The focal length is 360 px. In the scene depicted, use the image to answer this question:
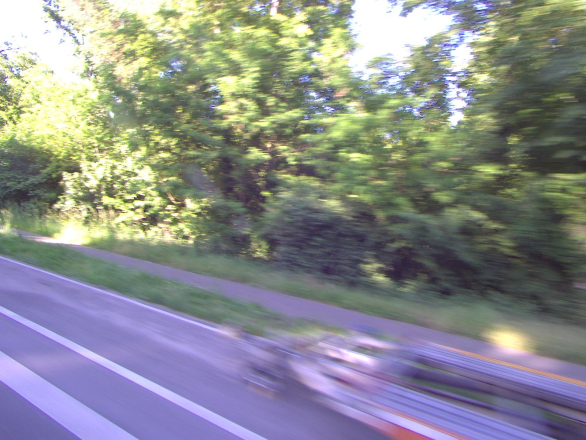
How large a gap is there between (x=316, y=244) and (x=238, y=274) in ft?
7.96

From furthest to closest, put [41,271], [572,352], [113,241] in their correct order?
1. [113,241]
2. [41,271]
3. [572,352]

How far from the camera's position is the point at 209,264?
1104 centimetres

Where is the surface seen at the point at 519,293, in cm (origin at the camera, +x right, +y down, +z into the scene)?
(601, 189, 970)

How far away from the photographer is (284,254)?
10.5 metres

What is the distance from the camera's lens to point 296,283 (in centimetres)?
960

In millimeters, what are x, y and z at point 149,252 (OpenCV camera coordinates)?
(-4945, 1092, 12345)

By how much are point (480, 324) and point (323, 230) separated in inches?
172

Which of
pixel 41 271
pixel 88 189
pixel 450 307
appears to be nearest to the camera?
pixel 41 271

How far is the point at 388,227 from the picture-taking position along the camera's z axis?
11815mm

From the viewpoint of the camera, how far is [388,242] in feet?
36.1

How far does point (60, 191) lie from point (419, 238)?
63.9 ft

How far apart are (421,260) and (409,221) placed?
45.2 inches

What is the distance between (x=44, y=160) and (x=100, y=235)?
24.7ft

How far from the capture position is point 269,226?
11.0m

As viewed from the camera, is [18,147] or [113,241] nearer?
[113,241]

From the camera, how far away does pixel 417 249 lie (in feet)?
37.8

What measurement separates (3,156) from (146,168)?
351 inches

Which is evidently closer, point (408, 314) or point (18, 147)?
point (408, 314)

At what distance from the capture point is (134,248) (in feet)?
41.7

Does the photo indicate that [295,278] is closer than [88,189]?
Yes

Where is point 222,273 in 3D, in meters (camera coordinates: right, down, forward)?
(-2.06, 1.51, 10.52)

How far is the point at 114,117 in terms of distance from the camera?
13977 mm
